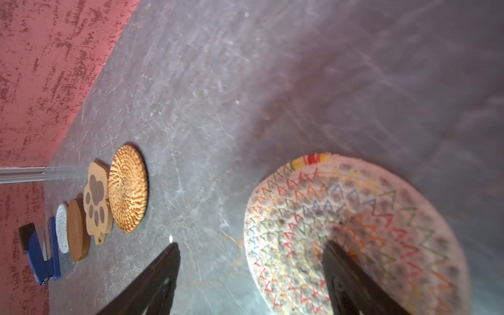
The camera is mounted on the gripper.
<question>The beige woven coaster located at <354, 218> sideways from the fingers: how far? In cm, please. No need to be exact.</question>
<answer>right by 6 centimeters</answer>
<question>Identify whether the end effector should move up or down in the wrist image to point at the beige woven coaster located at <354, 218>.</question>
<answer>up</answer>
